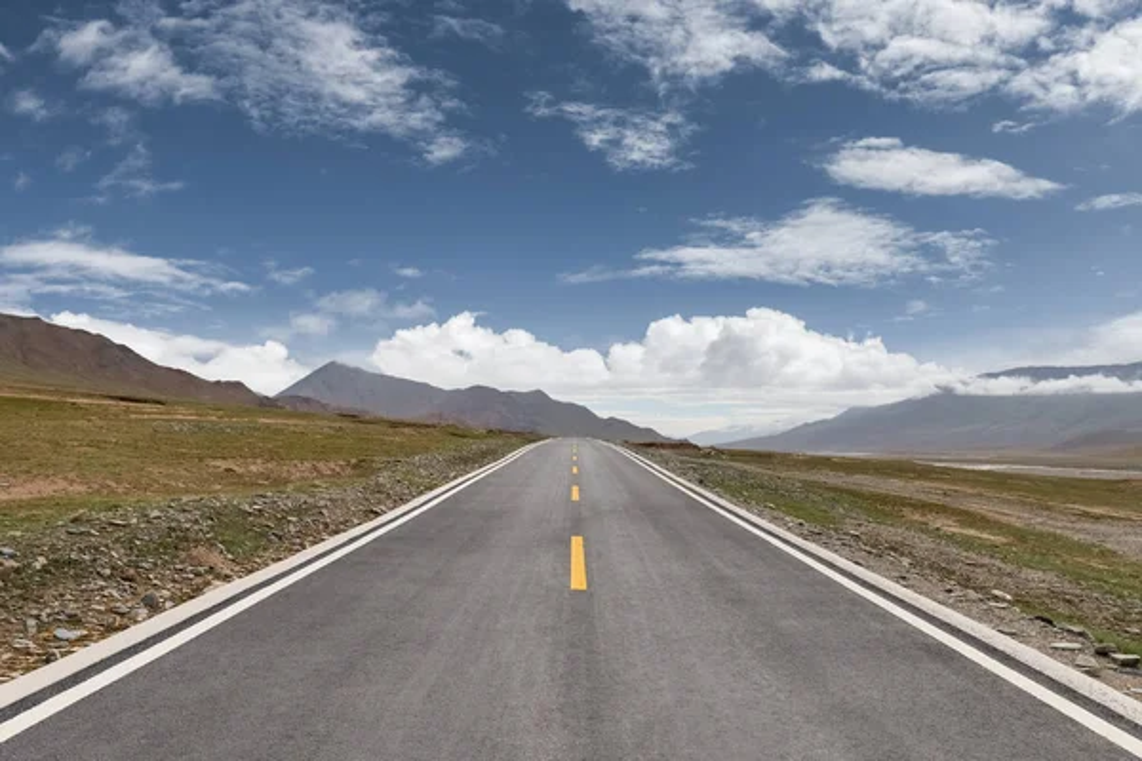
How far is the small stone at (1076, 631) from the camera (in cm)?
811.7
